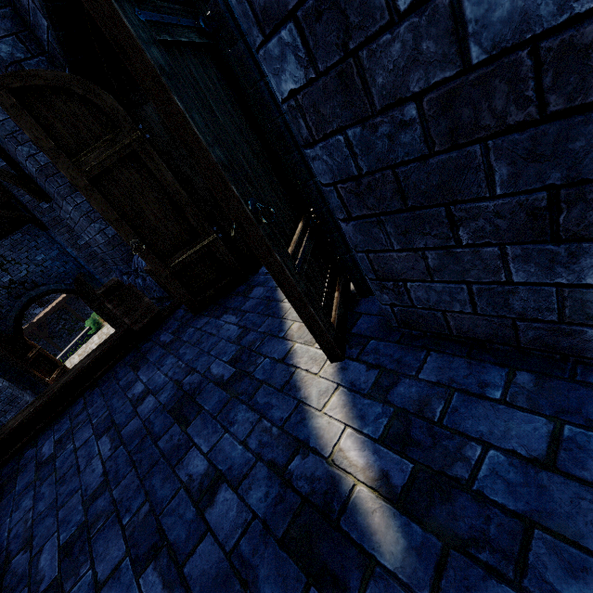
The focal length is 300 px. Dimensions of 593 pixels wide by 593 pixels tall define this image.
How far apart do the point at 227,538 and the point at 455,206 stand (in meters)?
1.72

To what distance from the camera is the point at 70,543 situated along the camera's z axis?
1837 millimetres

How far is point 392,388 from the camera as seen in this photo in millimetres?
1534

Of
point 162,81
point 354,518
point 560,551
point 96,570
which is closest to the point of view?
point 560,551

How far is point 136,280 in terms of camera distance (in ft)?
18.7

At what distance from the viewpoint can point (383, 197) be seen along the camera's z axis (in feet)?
3.97

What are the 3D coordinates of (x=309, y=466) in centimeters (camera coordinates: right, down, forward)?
(6, 82, 144)

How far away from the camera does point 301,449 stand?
1.53m

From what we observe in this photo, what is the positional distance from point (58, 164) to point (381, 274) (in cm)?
307

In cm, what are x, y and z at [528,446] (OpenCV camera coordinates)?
(84, 54, 108)

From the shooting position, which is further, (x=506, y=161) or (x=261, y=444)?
(x=261, y=444)

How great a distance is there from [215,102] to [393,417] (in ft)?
5.67

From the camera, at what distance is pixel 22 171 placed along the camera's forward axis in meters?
5.70

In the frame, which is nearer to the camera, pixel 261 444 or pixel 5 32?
pixel 261 444

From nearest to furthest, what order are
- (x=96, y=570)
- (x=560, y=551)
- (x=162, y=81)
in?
(x=560, y=551) < (x=162, y=81) < (x=96, y=570)

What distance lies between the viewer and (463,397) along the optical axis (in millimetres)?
1321

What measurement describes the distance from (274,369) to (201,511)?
2.94 feet

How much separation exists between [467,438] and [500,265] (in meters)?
0.69

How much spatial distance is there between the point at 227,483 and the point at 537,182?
186 centimetres

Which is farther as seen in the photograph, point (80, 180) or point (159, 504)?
point (80, 180)

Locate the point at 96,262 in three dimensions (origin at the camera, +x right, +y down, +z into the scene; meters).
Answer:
(-7.35, -1.26, 10.93)

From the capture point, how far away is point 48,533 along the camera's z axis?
2005 millimetres

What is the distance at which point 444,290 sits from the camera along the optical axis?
1.36 m
